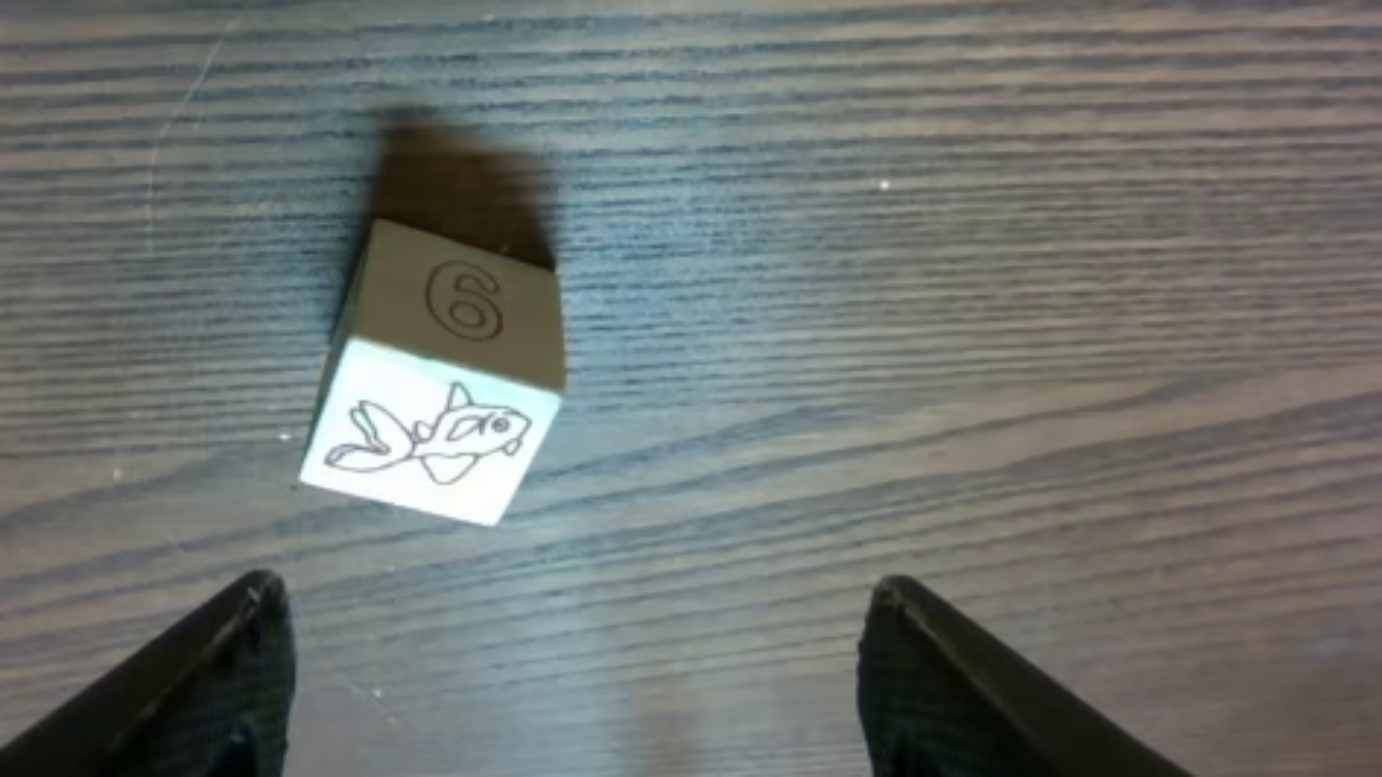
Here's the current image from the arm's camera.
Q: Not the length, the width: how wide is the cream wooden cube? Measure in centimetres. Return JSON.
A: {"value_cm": 3.2}
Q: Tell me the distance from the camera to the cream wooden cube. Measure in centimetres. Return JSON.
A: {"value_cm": 12.9}
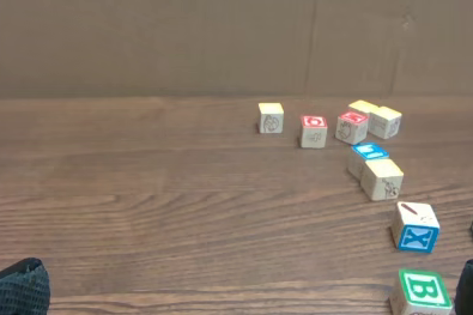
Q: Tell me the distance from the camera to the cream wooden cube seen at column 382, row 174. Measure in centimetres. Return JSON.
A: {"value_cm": 38.6}
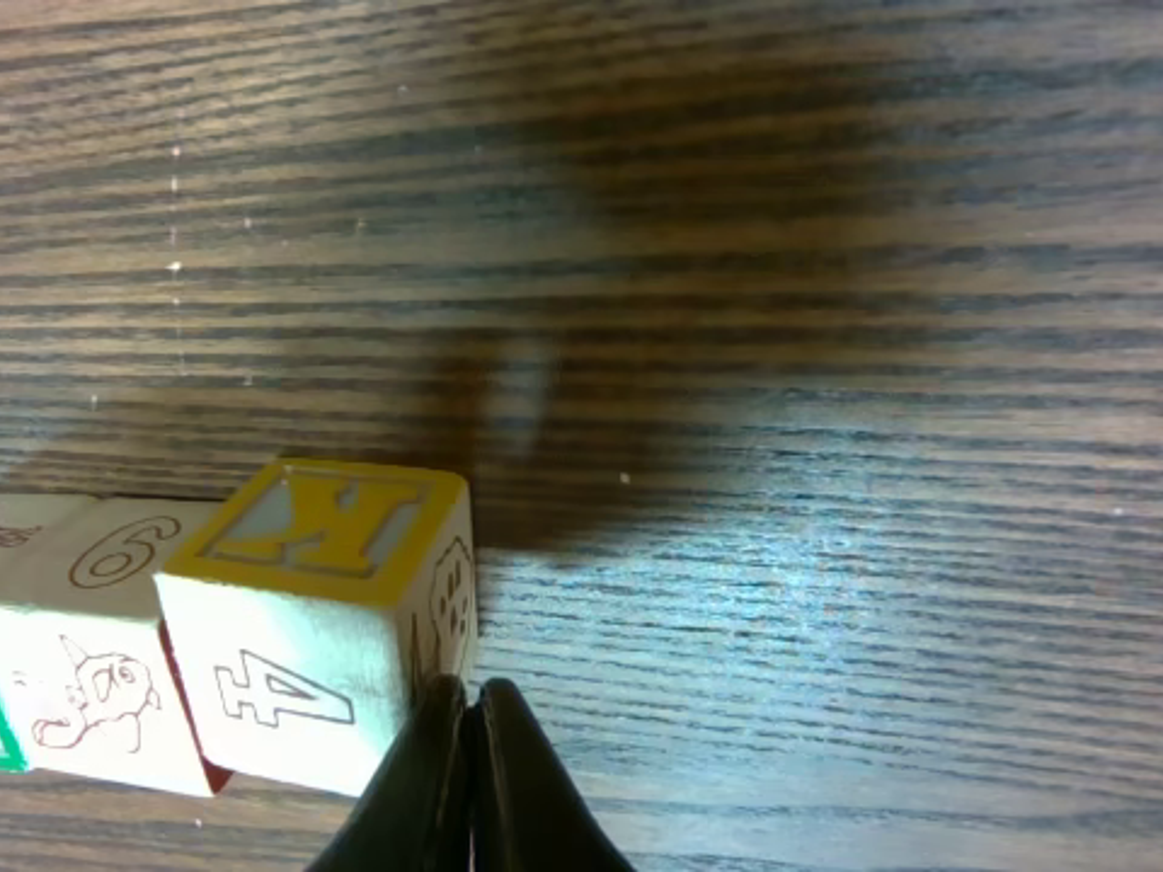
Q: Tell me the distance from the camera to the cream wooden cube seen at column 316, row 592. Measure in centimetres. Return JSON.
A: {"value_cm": 8.5}
